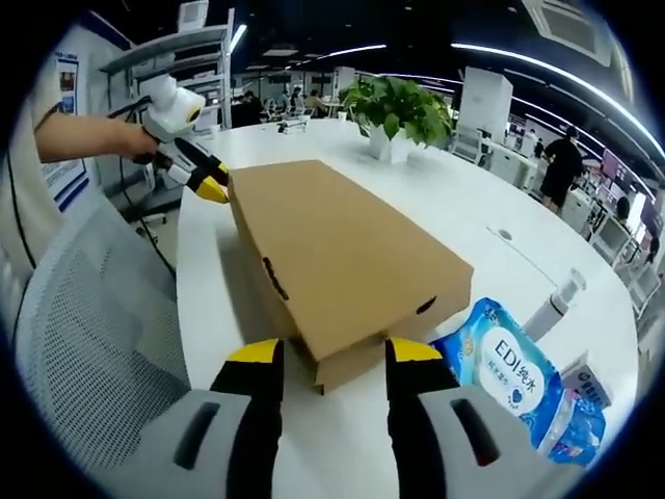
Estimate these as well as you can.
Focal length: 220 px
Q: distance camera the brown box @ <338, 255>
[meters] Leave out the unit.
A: 0.155
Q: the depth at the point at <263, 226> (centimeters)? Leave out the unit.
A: 17.8
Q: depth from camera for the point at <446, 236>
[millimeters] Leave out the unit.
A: 362
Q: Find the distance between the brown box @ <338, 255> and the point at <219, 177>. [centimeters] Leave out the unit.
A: 25.6
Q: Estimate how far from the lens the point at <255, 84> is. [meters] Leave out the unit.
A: 4.799
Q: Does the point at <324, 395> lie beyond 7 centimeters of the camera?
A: yes
